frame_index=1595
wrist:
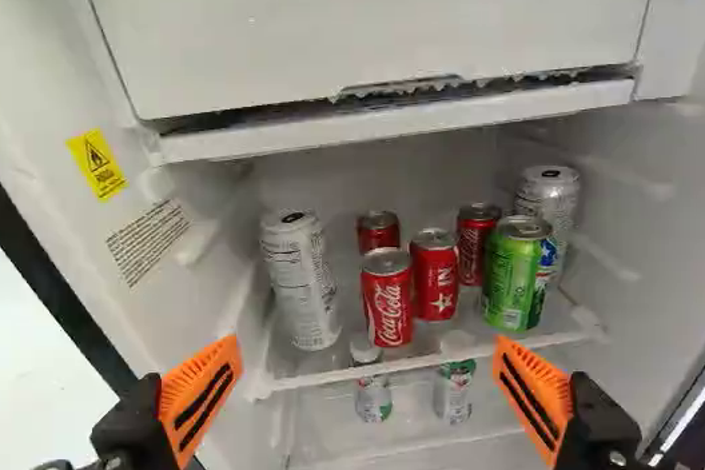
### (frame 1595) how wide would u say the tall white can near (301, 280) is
5.9 centimetres

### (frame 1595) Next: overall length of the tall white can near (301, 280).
15.5 centimetres

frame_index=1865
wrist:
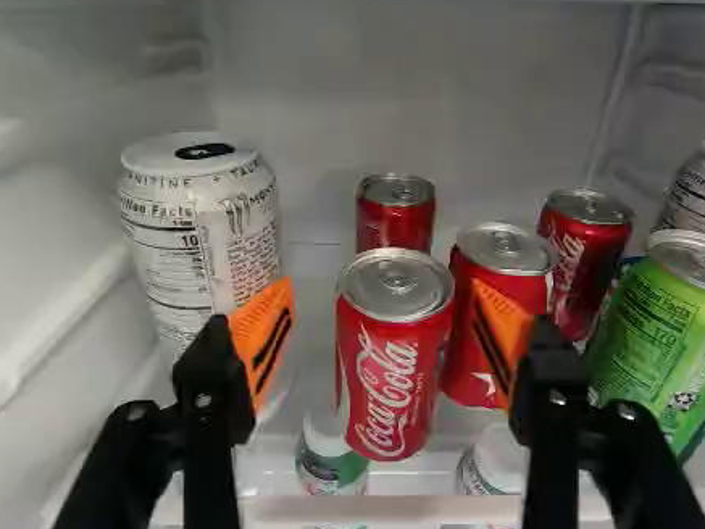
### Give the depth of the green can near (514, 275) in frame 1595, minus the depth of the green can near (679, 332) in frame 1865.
15.6 centimetres

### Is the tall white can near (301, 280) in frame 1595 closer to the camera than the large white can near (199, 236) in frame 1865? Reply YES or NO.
NO

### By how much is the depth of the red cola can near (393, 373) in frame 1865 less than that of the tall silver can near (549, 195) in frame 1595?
15.8 centimetres

